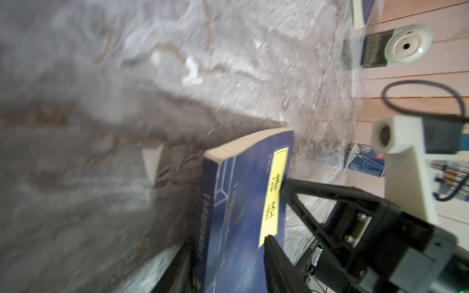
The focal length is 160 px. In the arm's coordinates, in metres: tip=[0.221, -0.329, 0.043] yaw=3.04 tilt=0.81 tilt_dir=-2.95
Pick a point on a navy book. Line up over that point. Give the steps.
Navy book: pixel (240, 197)
Going straight down, the gripper lands at: (230, 242)
Gap right in the image ≈ 0.008 m
Gap up in the image ≈ 0.024 m
Image right, in the arm's axes = (cos(yaw), sin(yaw)) = (cos(3.04), sin(3.04)) = (-0.995, 0.101)
Image up, in the arm's axes = (-sin(yaw), cos(yaw)) = (-0.101, -0.995)
Move = gap right × image right + gap up × image up = 0.008 × (-0.995, 0.101) + 0.024 × (-0.101, -0.995) = (-0.010, -0.023) m
Target = tip + move = (0.221, -0.329) + (-0.010, -0.023) = (0.211, -0.352) m
Distance to move = √((-0.010)² + (-0.023)²) = 0.025 m
Lined up before the move (within 0.02 m)? 0.025 ≥ 0.02, so no
